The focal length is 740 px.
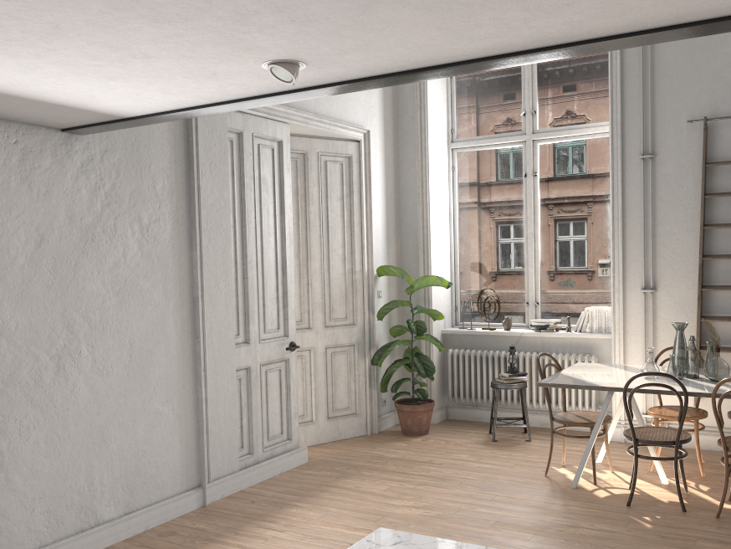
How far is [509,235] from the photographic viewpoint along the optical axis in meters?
7.60

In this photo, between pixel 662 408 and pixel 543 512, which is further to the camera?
pixel 662 408

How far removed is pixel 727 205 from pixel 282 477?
425 centimetres

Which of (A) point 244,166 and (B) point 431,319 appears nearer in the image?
(A) point 244,166

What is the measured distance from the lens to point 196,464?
513 cm

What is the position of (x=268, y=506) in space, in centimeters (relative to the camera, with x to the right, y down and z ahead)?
(-67, 160, 509)

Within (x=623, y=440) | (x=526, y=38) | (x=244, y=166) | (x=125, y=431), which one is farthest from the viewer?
(x=623, y=440)

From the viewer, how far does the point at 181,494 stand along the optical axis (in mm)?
4988

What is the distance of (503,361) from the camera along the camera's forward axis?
7237 mm

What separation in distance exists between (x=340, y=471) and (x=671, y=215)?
353 centimetres

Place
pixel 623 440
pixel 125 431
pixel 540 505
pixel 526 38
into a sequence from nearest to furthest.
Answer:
pixel 526 38
pixel 125 431
pixel 540 505
pixel 623 440

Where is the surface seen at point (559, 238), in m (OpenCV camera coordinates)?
(1.93, -0.36, 7.33)

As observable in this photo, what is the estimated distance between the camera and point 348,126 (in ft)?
22.4

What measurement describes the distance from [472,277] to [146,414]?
13.4ft

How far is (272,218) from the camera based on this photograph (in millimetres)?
5964

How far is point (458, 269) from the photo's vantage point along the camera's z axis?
789 cm

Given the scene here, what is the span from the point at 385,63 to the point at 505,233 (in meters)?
4.84

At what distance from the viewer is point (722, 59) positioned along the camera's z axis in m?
6.09

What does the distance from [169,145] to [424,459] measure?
3229 millimetres

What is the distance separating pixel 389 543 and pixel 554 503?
205 cm

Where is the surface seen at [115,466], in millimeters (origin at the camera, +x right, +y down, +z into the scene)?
(-1528, 1176, 4546)

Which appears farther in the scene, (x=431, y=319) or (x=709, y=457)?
(x=431, y=319)

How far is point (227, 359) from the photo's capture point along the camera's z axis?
5.43 m
